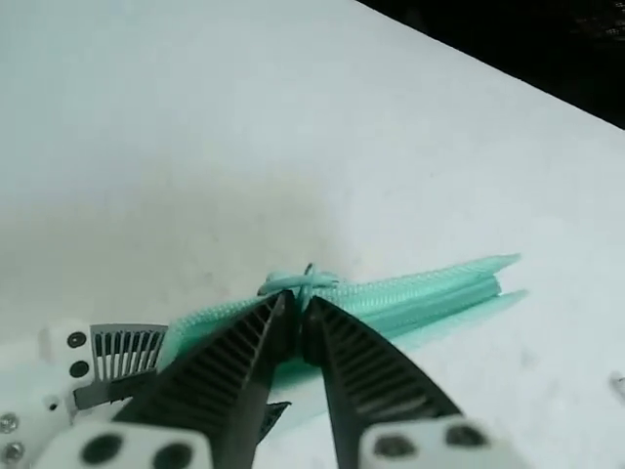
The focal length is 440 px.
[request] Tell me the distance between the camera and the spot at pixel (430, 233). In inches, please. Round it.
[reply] 14 inches
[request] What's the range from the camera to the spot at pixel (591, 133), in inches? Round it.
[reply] 16 inches
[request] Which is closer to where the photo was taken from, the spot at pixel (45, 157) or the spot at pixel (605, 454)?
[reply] the spot at pixel (605, 454)
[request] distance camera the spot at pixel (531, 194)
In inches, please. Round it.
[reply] 15 inches
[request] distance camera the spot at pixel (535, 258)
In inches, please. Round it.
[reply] 14 inches
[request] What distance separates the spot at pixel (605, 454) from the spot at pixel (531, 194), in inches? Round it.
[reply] 8 inches
